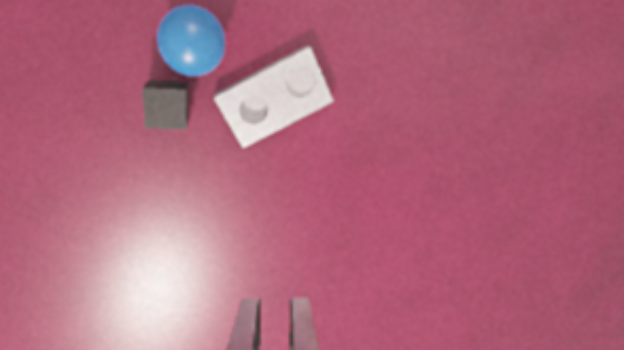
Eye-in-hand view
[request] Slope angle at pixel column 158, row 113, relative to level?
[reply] 0°
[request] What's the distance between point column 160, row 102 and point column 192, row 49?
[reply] 2 inches
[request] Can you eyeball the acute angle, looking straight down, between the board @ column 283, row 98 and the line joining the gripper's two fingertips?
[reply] 27°
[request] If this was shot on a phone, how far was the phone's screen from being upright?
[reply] 62°
